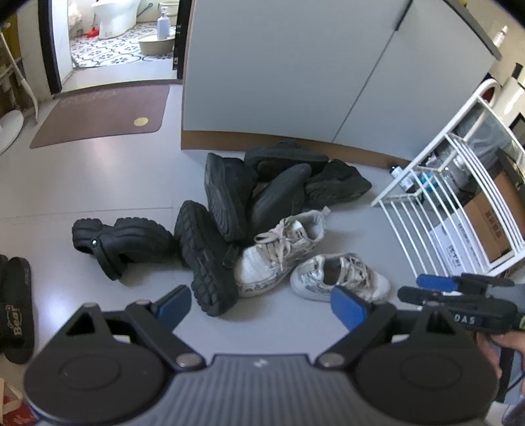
Would a robot that picked up the brown doormat and carried it to the chunky black shoe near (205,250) need to move it farther from the camera or closer to the camera? Closer
Left or right: which way does the brown doormat travel to reach the plain white sneaker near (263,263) in this shot? Right
Reply with right or left: which side of the brown doormat is the chunky black shoe on in the image? Right
In the robot's view, is the chunky black shoe wider than 60 mm? (yes/no) Yes
To place the chunky black shoe at the brown doormat, would a person move it down or up in the picture? Up
Which way, up or down in the image, would the plain white sneaker have to slide to end up at the brown doormat? Up
